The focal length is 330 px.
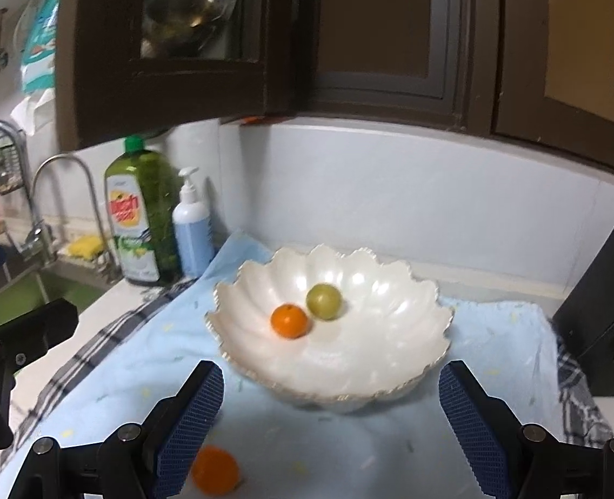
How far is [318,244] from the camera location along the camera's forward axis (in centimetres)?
52.5

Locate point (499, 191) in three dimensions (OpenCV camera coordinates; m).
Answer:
(0.266, -0.085, 0.406)

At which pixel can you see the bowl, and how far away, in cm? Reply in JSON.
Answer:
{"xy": [379, 310], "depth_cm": 44.7}

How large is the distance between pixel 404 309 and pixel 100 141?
40.1 cm

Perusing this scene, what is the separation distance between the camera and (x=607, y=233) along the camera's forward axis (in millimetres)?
365

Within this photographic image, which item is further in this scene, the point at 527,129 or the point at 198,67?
the point at 527,129

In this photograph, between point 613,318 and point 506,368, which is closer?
point 613,318

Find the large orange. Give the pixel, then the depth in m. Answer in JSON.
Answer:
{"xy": [215, 470], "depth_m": 0.219}

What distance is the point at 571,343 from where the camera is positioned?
0.350 meters

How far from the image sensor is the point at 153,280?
514mm

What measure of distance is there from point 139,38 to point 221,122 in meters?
0.251

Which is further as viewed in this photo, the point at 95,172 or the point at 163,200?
the point at 95,172

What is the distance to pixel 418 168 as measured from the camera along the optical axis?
0.429 m

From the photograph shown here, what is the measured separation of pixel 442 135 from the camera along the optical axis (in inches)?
16.69

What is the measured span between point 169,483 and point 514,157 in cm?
48.3

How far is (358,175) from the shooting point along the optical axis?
0.460 meters

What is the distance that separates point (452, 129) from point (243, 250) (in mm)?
386

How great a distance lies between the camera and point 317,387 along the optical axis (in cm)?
33.5

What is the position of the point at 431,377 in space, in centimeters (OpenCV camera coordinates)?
(14.4, 14.8, 34.9)
